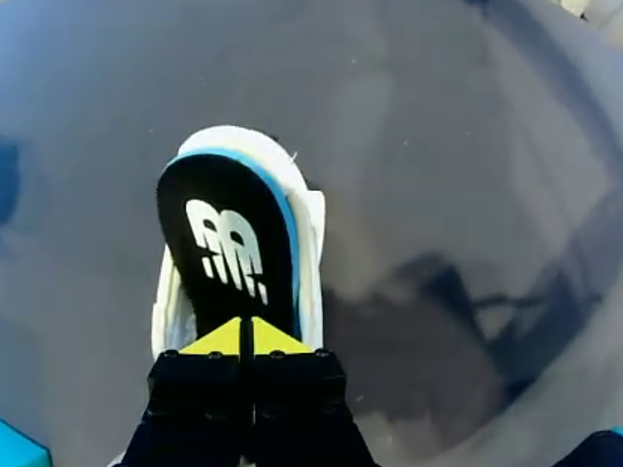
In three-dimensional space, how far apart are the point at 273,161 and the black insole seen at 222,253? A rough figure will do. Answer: 44 mm
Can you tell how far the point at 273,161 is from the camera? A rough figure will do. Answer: 115 mm
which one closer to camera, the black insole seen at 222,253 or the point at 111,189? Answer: the black insole seen at 222,253
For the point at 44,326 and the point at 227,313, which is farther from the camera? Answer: the point at 44,326
